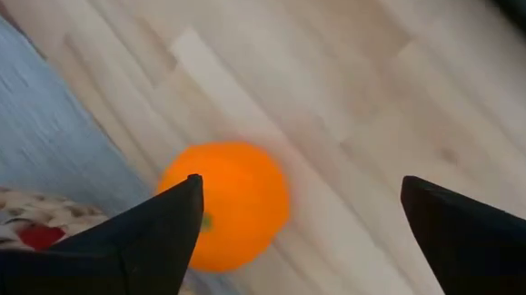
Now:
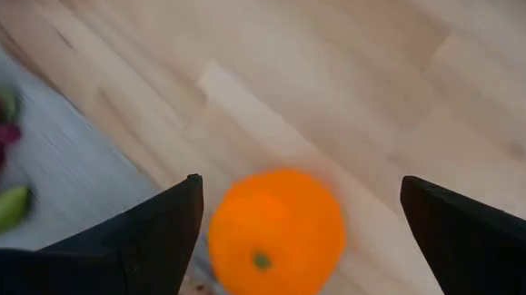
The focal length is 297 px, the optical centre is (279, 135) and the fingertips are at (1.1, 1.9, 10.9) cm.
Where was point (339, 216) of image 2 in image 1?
[286, 192]
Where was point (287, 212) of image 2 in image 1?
[237, 179]
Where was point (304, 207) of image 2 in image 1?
[254, 177]
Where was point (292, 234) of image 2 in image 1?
[239, 200]
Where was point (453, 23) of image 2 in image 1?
[415, 32]
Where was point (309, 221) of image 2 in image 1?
[256, 191]
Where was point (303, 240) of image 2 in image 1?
[249, 207]
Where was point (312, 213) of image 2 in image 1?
[260, 184]
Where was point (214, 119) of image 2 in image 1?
[181, 85]
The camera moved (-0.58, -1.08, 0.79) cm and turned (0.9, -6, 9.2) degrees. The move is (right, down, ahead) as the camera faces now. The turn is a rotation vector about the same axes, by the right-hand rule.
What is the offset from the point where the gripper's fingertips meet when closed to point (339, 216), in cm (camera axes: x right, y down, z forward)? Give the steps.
In image 1: (286, 192)
Lens distortion: small
With the camera's turn undone = (286, 192) rotated by (-0.9, 6, -9.2) degrees = (327, 193)
Parallax in y = 193 - 216 = -23 px
Pixels from centre = 193 - 135 = 58 px
Depth = (focal length · move down - pixels from centre · move ahead) / parallax = (297 · (-1.08) - 58 · 0.79) / (-23) = (-320.76 - 45.82) / (-23) = -366.58 / (-23) = 15.9 cm
Right of the camera = (x - centre x) · depth / focal length = (339 - 279) · 15.9 / 297 = 3.2 cm
Down from the camera = (y - centre y) · depth / focal length = (216 - 135) · 15.9 / 297 = 4.3 cm
Offset = (right, down, depth) - fingertips = (3.2, 4.3, 15.9) - (1.1, 1.9, 10.9) = (2.1, 2.4, 5.0) cm
Between the fingers? no
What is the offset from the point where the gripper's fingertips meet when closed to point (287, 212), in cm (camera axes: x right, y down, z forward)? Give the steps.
In image 1: (237, 179)
Lens distortion: small
With the camera's turn undone = (237, 179) rotated by (-0.9, 6, -9.2) degrees = (276, 187)
Parallax in y = 187 - 212 = -25 px
Pixels from centre = 187 - 135 = 52 px
Depth = (focal length · move down - pixels from centre · move ahead) / parallax = (297 · (-1.08) - 52 · 0.79) / (-25) = (-320.76 - 41.08) / (-25) = -361.84 / (-25) = 14.5 cm
Right of the camera = (x - centre x) · depth / focal length = (287 - 279) · 14.5 / 297 = 0.4 cm
Down from the camera = (y - centre y) · depth / focal length = (212 - 135) · 14.5 / 297 = 3.8 cm
Offset = (right, down, depth) - fingertips = (0.4, 3.8, 14.5) - (1.1, 1.9, 10.9) = (-0.7, 1.9, 3.6) cm
Between the fingers? no
